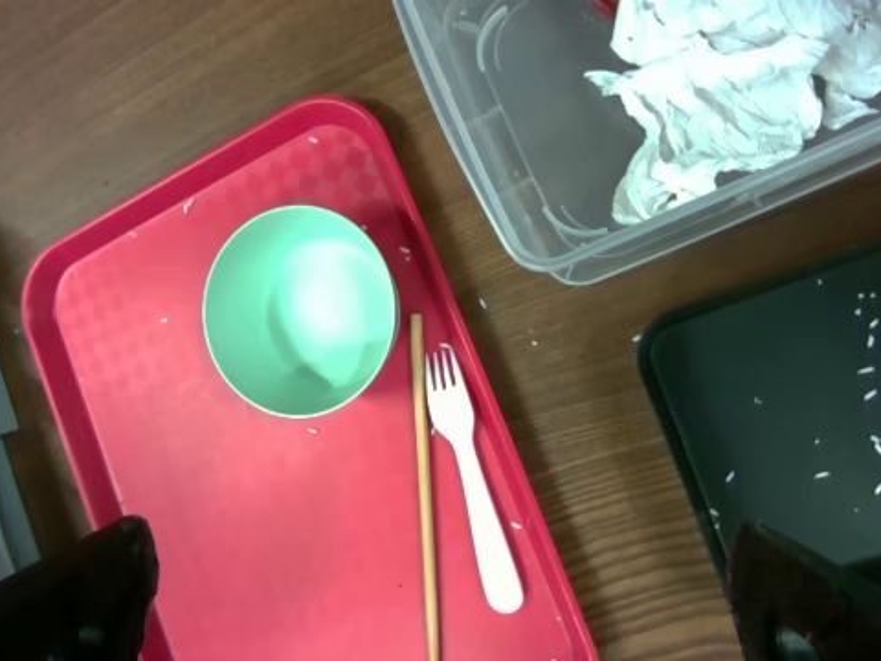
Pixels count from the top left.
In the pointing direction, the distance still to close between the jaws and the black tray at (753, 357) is 21.5 cm.
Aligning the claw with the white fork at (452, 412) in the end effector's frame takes 0.6 cm right and 12.0 cm down.
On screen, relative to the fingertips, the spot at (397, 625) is lower.
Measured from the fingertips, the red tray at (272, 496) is 32.6 cm away.
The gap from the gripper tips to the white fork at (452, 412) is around 25.8 cm.
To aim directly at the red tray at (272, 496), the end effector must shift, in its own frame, down.
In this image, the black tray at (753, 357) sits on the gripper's right.
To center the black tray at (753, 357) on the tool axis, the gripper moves 16.8 cm right and 7.6 cm down.
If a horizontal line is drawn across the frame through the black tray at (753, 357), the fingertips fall below it.
